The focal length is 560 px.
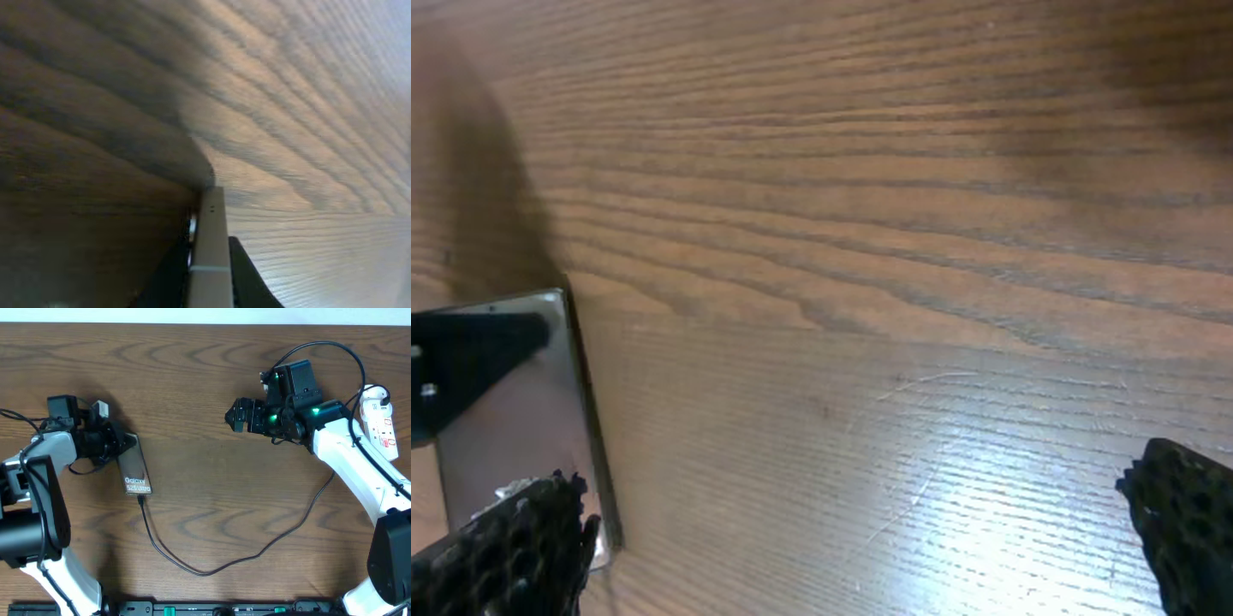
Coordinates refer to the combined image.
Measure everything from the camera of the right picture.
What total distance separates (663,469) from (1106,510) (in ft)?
0.707

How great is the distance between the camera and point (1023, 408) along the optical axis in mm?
201

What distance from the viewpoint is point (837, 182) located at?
0.772ft

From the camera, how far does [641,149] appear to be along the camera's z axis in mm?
296

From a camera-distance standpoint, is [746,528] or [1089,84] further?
[746,528]

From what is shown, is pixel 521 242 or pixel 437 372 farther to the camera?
pixel 521 242

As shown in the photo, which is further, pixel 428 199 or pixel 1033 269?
pixel 428 199

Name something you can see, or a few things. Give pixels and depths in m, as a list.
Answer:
- phone (509,419): 0.326 m

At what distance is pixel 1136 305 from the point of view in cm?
18.0

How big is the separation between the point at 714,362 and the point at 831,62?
14.9 centimetres

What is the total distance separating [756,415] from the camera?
0.872ft

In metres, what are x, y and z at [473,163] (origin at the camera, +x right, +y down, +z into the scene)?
(-0.236, -0.098, 0.379)

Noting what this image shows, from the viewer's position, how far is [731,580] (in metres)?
0.280

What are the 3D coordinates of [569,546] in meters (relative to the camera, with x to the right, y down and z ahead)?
(-0.043, 0.041, 0.096)

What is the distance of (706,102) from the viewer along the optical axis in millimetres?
271

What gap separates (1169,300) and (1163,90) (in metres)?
0.067

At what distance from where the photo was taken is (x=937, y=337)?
0.216 metres

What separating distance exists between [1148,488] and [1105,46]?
0.155 metres
